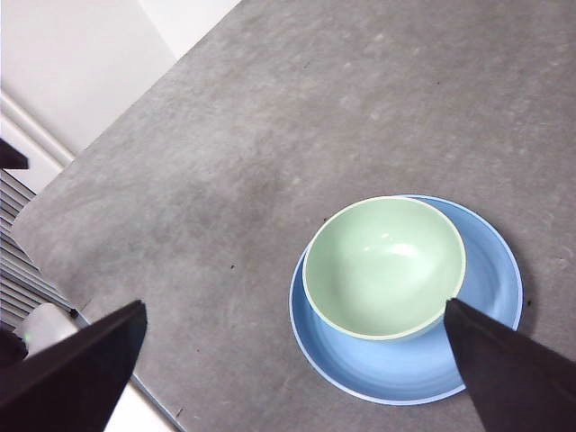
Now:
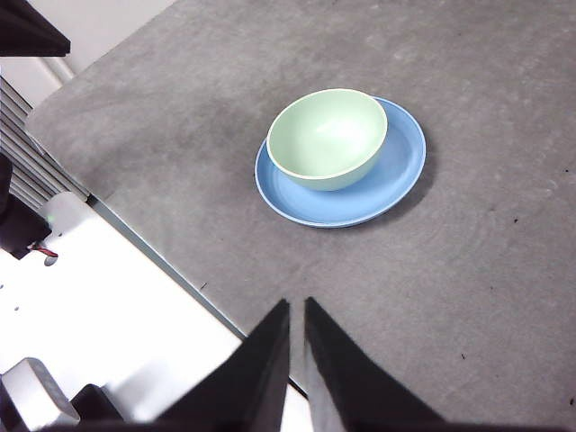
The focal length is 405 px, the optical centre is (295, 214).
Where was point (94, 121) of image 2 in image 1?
[75, 221]
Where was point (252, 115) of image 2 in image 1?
[229, 198]
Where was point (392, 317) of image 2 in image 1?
out of view
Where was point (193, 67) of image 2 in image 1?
[170, 151]
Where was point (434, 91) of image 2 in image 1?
[417, 151]
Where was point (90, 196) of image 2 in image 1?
[72, 308]
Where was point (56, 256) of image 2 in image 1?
hidden
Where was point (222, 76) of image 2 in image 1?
[198, 158]
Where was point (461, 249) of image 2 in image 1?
hidden
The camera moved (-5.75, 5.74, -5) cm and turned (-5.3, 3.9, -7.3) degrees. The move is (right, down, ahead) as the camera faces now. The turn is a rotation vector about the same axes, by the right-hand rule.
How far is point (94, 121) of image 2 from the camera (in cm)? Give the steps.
In image 1: (75, 221)
Lens distortion: small
With the camera's turn undone = (75, 221) rotated by (5.3, -3.9, 7.3) degrees = (40, 152)
Parallax in x = 40 - 94 = -54 px
Pixels from centre = 40 - 295 = -255 px
Depth = (focal length * move right - pixels from centre * move ahead) / parallax = (405 * (-5.75) - (-255) * (-5)) / (-54) = (-2328.75 - 1275) / (-54) = -3603.75 / (-54) = 66.7 cm
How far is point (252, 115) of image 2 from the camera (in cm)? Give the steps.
In image 1: (229, 198)
Lens distortion: small
With the camera's turn undone = (229, 198) rotated by (5.3, -3.9, 7.3) degrees = (205, 150)
Parallax in x = 205 - 252 = -47 px
Pixels from centre = 205 - 295 = -90 px
Depth = (focal length * move right - pixels from centre * move ahead) / parallax = (405 * (-5.75) - (-90) * (-5)) / (-47) = (-2328.75 - 450) / (-47) = -2778.75 / (-47) = 59.1 cm
